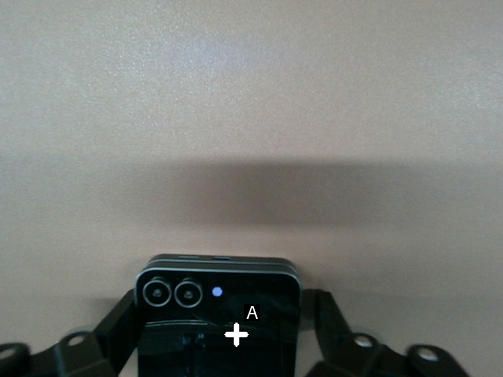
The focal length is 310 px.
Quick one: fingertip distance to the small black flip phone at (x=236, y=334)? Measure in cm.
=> 2.9 centimeters
